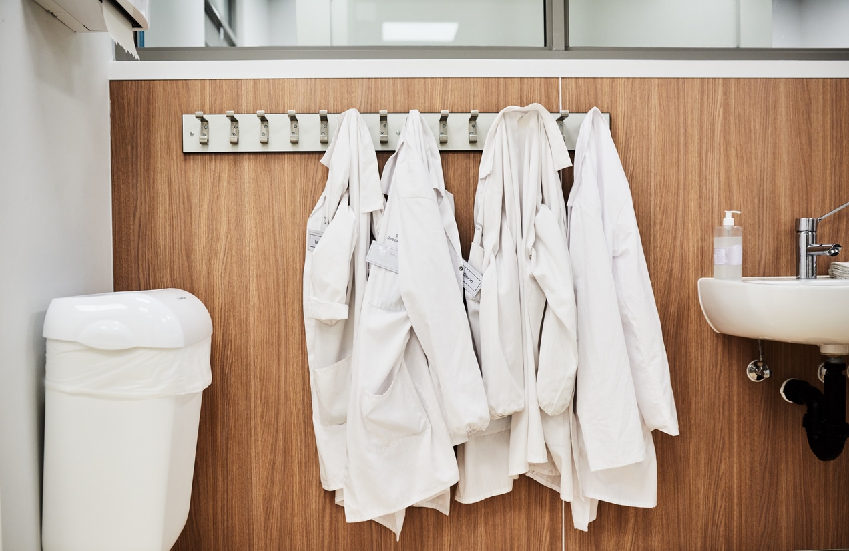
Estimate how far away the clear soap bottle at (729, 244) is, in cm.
132.5
